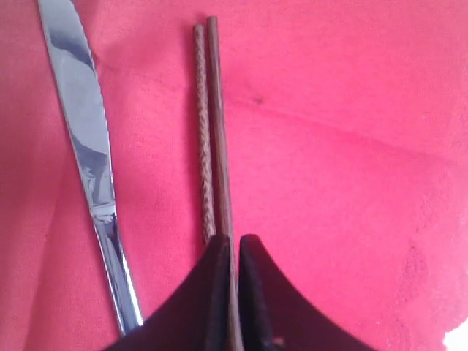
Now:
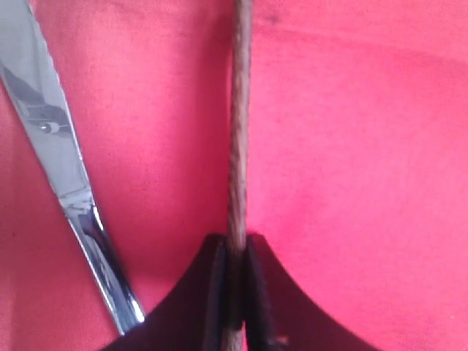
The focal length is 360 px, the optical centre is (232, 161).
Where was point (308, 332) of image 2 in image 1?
on the gripper
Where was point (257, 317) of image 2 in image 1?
on the gripper
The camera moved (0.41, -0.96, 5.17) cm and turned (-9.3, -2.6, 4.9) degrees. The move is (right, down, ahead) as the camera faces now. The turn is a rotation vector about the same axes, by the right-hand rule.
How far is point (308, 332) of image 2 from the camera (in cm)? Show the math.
Match in image 1: it moves with the camera, so can't triangulate
Depth ≈ 6.6 cm
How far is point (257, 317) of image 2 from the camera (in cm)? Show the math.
Match in image 1: it moves with the camera, so can't triangulate
Depth ≈ 7.4 cm
